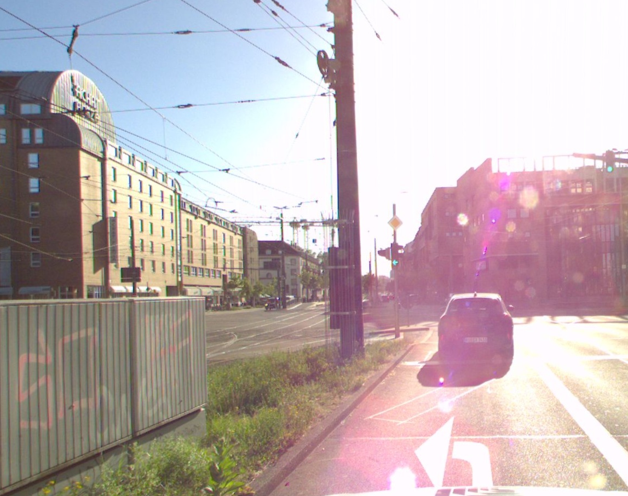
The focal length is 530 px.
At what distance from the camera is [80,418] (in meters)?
4.14

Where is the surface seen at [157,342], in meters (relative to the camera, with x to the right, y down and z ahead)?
(-1.22, 0.81, 5.03)

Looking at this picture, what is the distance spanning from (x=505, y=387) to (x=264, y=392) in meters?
3.58

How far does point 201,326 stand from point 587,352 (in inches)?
360

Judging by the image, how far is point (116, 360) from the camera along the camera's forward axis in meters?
4.52

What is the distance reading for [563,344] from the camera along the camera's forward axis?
1296 centimetres

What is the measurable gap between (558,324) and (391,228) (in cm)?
861

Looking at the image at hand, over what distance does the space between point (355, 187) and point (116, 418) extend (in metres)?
7.76

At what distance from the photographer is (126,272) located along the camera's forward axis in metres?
73.2

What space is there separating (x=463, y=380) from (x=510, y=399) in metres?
1.77

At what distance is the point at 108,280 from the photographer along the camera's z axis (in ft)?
248

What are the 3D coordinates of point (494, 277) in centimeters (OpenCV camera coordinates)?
(2513, 394, 7049)

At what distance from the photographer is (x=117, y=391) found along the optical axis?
4.51m

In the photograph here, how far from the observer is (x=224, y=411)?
675 cm

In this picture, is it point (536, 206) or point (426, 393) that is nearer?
point (426, 393)

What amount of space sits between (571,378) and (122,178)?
79154 mm

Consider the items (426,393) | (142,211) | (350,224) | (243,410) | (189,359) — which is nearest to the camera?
(189,359)

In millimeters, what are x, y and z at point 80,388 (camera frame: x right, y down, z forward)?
(-1485, 963, 4171)

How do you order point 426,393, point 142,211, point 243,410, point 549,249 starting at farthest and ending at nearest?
point 142,211 → point 549,249 → point 426,393 → point 243,410

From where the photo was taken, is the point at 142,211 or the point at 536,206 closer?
the point at 536,206

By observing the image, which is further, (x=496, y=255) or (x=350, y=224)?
(x=496, y=255)

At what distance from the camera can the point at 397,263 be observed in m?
18.2

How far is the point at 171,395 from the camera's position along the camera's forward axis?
5195mm
